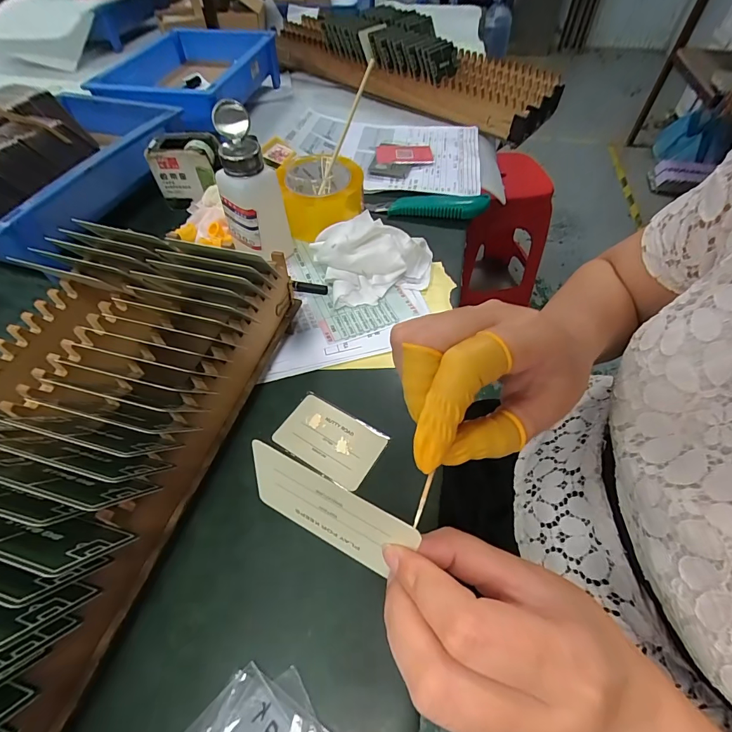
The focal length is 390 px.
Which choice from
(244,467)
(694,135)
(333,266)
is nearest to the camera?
(244,467)

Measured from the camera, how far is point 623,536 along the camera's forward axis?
1.012 ft

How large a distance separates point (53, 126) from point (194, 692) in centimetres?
56.1

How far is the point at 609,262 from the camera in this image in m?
0.349

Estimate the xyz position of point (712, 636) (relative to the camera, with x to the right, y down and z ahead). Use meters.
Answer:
(0.168, 0.131, 0.188)

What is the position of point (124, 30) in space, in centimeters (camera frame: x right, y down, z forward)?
(-53.6, -74.6, 86.1)

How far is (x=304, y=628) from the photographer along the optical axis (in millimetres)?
247

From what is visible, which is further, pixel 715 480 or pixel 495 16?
pixel 495 16

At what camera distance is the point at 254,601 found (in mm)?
259

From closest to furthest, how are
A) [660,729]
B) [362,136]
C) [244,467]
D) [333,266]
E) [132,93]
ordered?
[660,729] < [244,467] < [333,266] < [132,93] < [362,136]

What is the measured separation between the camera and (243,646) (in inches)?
9.51

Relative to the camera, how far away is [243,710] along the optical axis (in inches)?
8.76

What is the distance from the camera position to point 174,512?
0.884 ft

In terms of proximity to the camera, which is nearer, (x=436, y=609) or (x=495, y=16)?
(x=436, y=609)

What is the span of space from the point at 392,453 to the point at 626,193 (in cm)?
218.9

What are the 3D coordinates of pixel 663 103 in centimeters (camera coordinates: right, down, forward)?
(159.7, -141.0, 208.4)

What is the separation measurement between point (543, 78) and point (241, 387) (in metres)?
0.747

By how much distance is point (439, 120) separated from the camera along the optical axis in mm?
654

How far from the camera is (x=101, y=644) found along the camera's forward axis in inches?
8.87

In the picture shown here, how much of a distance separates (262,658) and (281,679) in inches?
0.65

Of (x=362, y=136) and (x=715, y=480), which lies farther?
(x=362, y=136)

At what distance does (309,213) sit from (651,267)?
1.129 ft

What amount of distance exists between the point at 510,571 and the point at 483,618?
5.1cm
